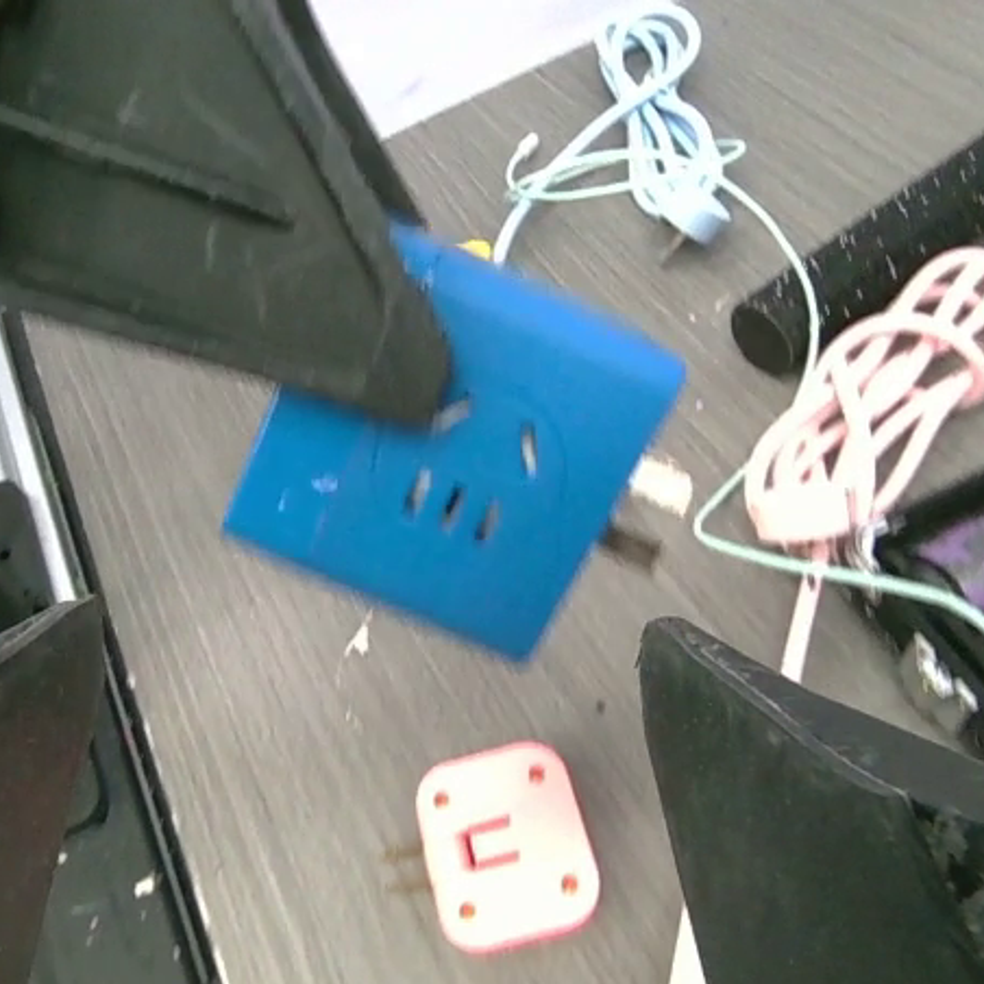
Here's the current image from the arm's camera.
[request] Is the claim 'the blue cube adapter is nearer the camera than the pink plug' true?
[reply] yes
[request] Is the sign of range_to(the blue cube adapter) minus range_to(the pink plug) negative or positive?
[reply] negative
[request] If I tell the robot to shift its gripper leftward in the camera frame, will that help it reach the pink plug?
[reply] no
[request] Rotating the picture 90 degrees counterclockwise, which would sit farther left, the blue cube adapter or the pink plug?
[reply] the blue cube adapter
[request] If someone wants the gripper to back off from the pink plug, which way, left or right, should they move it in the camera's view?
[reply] left
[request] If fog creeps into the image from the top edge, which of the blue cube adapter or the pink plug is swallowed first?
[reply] the blue cube adapter
